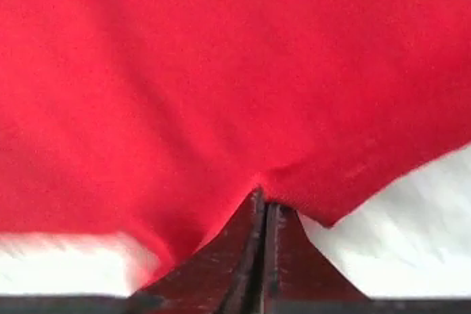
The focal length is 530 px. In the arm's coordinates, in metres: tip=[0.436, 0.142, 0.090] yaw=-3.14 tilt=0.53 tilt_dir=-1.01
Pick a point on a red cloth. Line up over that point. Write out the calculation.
Red cloth: at (122, 20)
Where the gripper would land: (331, 110)
Offset right in the picture ≈ -0.088 m
Offset up in the picture ≈ 0.031 m
Picture right, in the arm's axes = (cos(yaw), sin(yaw)) = (cos(-3.14), sin(-3.14)) = (-1.000, -0.002)
Picture up, in the arm's axes = (-sin(yaw), cos(yaw)) = (0.002, -1.000)
Move = offset right × picture right + offset up × picture up = -0.088 × (-1.000, -0.002) + 0.031 × (0.002, -1.000) = (0.088, -0.031) m
Target = tip + move = (0.436, 0.142) + (0.088, -0.031) = (0.524, 0.111) m
Distance to move = √(0.088² + (-0.031)²) = 0.093 m
Already lined up (within 0.02 m)? 0.093 ≥ 0.02, so no
